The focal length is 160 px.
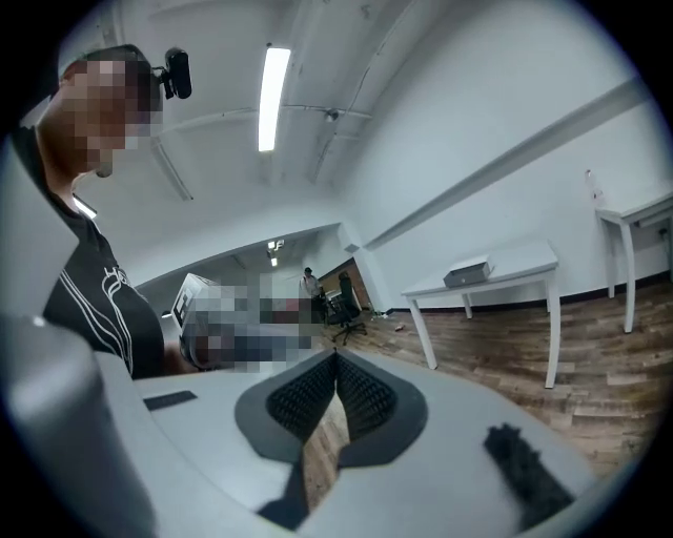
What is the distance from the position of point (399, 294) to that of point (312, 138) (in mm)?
3012

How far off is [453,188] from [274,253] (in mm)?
5147

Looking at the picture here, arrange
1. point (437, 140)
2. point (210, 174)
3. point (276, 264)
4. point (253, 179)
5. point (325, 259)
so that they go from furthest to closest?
point (276, 264) > point (325, 259) > point (253, 179) > point (210, 174) > point (437, 140)

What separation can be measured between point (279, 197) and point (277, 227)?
24.53 inches

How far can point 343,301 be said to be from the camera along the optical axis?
2.691m

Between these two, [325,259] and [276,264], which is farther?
[276,264]

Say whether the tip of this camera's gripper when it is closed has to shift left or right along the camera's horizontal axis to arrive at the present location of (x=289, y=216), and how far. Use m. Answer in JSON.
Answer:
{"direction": "left", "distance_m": 0.838}

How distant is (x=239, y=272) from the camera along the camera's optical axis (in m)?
5.147

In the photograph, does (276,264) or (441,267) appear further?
(276,264)

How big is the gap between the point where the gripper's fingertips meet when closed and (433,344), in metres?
1.846

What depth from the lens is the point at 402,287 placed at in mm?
2577

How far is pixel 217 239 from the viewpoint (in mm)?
2183

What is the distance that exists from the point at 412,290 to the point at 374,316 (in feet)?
7.216

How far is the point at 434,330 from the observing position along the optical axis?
1672 mm

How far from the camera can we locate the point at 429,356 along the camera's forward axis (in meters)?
1.131

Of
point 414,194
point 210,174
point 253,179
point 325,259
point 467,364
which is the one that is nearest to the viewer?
point 467,364

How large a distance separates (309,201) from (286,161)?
2.740ft

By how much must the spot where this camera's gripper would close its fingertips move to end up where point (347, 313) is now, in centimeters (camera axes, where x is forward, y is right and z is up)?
(236.9, 16.7, -68.7)

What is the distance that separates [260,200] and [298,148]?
43.16 inches

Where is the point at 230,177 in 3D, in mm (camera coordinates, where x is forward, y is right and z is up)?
(2204, -1827, 1552)

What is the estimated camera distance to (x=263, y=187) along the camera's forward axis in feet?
8.519

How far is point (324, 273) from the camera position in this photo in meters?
5.404

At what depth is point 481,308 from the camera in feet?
4.874

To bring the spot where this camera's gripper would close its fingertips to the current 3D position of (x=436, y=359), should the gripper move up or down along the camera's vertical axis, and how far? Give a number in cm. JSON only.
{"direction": "down", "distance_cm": 79.9}

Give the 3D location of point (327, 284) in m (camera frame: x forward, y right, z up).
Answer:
(5.499, -0.348, -0.588)

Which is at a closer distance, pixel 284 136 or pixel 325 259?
pixel 284 136

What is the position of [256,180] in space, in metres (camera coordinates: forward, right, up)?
(2.565, -1.524, 1.636)
